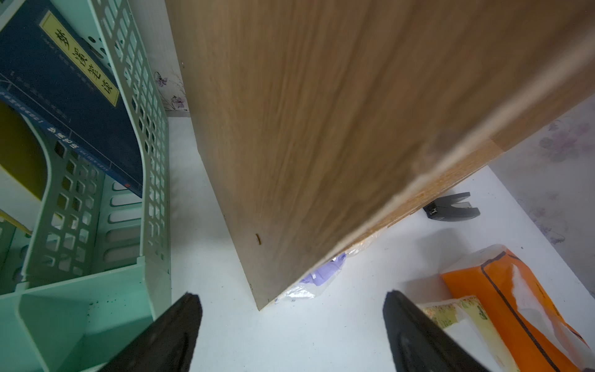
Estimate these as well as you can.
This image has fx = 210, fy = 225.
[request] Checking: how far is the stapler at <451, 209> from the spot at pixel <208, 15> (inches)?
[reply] 18.5 inches
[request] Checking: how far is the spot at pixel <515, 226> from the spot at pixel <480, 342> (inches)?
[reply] 13.6 inches
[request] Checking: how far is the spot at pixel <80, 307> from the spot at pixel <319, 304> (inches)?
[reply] 10.7 inches
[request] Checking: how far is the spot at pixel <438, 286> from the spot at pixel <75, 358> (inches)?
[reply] 18.4 inches
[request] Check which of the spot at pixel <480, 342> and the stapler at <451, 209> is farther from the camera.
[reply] the stapler at <451, 209>
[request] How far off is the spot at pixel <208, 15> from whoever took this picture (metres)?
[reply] 0.098 metres
